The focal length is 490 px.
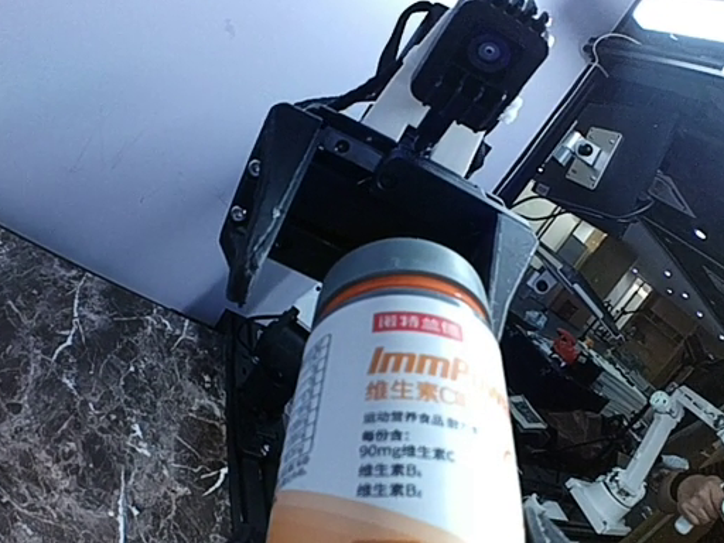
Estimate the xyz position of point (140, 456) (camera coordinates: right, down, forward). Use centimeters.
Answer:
(-22.8, 18.5, 43.6)

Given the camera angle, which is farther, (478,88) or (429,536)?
(478,88)

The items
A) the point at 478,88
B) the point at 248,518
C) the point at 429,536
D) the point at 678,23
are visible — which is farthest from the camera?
the point at 678,23

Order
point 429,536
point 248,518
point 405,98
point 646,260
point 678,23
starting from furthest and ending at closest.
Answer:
point 646,260
point 678,23
point 248,518
point 405,98
point 429,536

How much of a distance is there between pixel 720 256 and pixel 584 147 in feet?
14.959

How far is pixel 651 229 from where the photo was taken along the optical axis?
4.701 metres

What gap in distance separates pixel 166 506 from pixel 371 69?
2.018ft

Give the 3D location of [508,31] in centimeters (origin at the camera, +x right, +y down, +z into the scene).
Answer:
(4.9, -8.2, 14.6)

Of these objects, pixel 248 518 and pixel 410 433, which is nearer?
pixel 410 433

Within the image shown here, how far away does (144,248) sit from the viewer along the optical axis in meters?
0.707

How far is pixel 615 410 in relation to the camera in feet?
12.220

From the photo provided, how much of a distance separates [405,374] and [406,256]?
0.123 ft

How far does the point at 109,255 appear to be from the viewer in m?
0.695

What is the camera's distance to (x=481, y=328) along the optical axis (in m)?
0.109

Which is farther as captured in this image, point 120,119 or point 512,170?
point 512,170

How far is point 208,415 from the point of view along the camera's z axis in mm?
555

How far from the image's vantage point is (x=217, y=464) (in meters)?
0.493

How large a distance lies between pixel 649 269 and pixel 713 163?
155.1 cm

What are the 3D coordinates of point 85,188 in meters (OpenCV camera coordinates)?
(-0.415, -0.126, 0.642)

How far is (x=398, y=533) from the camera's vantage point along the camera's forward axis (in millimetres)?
66

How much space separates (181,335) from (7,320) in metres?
0.256

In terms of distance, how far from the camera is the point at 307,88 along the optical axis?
0.661 meters

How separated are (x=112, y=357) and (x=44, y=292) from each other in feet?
0.427
